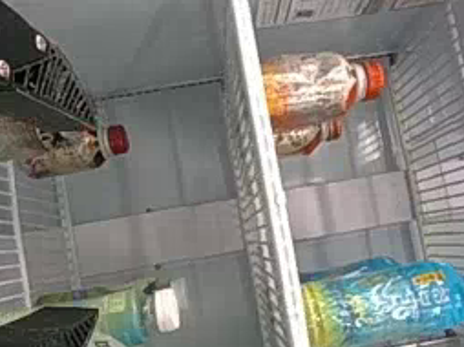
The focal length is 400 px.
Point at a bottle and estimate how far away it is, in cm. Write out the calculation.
Position in the image: (395, 305)
Endpoints: (400, 265), (411, 339)
Size in pixels = √((411 − 400)² + (339 − 265)²) = 75 px
Real size ≈ 6.7 cm
Distance = focal length × real size / size in pixels = 400 × 6.7 / 75 = 35.7 cm
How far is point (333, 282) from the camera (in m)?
0.37
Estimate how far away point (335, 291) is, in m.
0.36
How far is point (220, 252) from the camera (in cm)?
63.2
